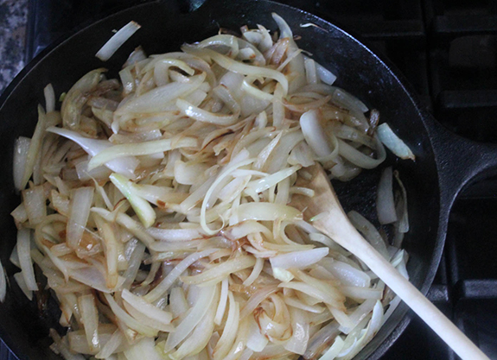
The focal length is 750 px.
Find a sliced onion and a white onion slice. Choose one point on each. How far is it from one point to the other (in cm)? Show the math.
Sliced onion: pixel (138, 150), depth ≈ 47.5 cm
White onion slice: pixel (176, 274), depth ≈ 47.3 cm
Difference in the image plane ≈ 8.2 cm
Depth difference = 47.5 - 47.3 = 0.2 cm
Straight-line distance = √(difference in the image plane² + depth difference²) = √(8.2² + 0.2²) = 8.2 cm
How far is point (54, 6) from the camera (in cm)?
54.3
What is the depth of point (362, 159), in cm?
50.9
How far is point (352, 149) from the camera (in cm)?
50.7
